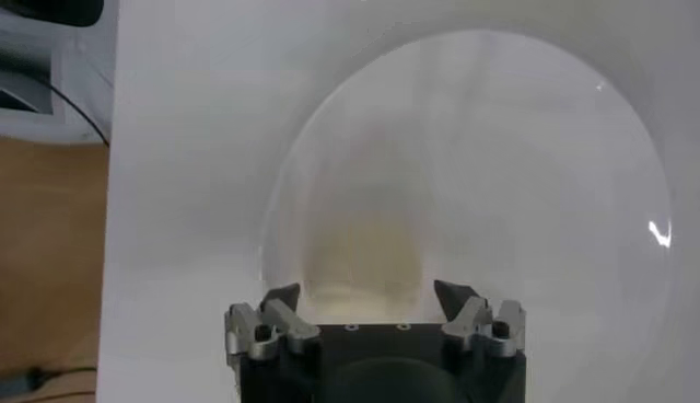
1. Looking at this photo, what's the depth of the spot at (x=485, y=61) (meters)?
0.243 m
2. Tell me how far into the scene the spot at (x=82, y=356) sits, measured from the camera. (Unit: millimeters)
905 mm
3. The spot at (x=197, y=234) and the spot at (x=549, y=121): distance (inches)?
10.6 in
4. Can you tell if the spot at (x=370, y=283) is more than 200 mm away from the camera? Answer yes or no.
Yes
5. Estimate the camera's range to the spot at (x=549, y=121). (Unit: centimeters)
27.0 cm
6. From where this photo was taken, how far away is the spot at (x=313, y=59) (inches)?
9.8 in
